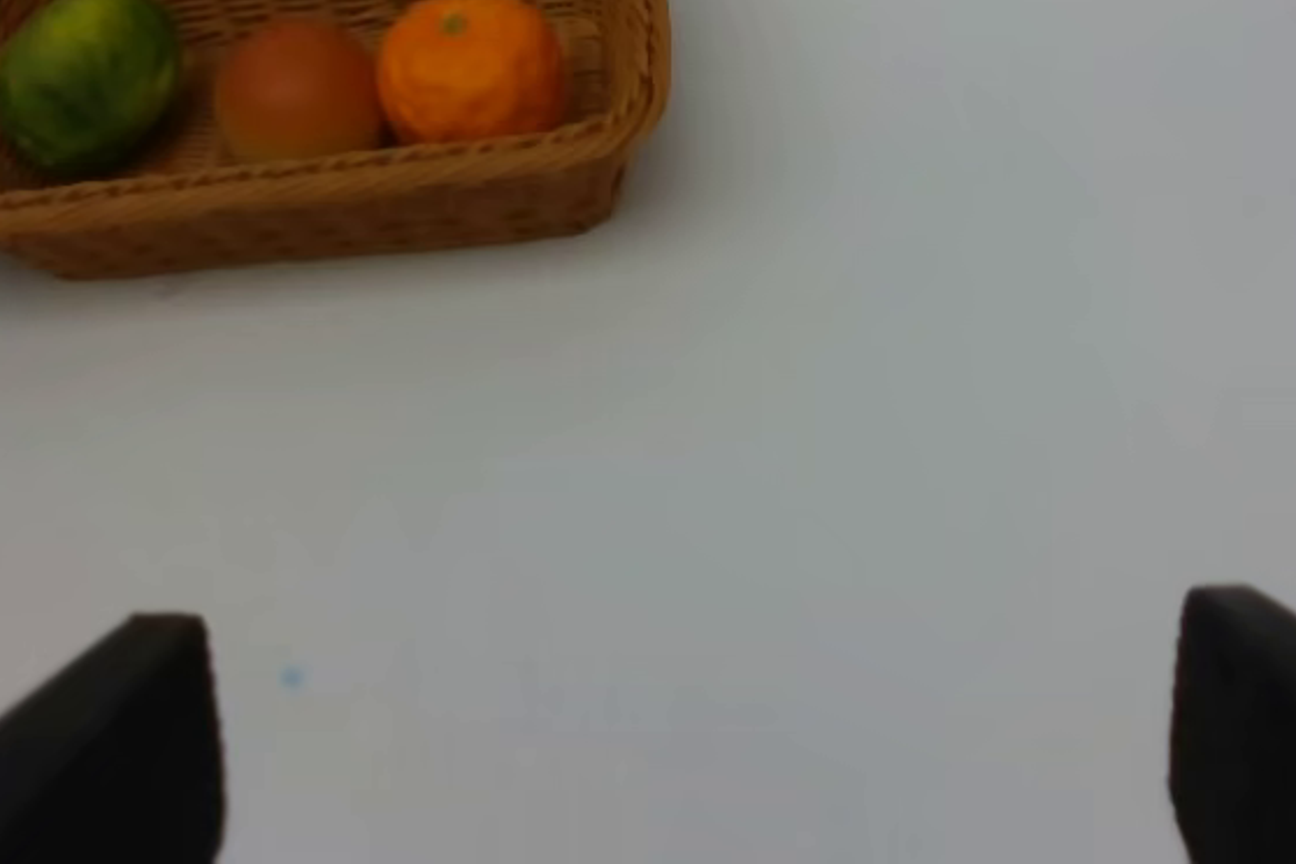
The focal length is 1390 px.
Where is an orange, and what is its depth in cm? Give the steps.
Pixel: (470, 61)
Edge pixels: (379, 66), (563, 66)
Span in pixels = 563 - 379 = 184 px
True span: about 7.3 cm
Distance from the camera = focal length * true span / span in pixels = 1390 * 7.3 / 184 = 55.1 cm
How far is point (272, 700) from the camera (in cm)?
43.4
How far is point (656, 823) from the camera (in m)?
0.392
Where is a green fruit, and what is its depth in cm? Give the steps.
Pixel: (87, 73)
Edge pixels: (17, 149), (161, 5)
Span in pixels = sqrt((161 - 17)^2 + (149 - 5)^2) = 204 px
True span: about 8.6 cm
Distance from the camera = focal length * true span / span in pixels = 1390 * 8.6 / 204 = 58.6 cm
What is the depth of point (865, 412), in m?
0.484
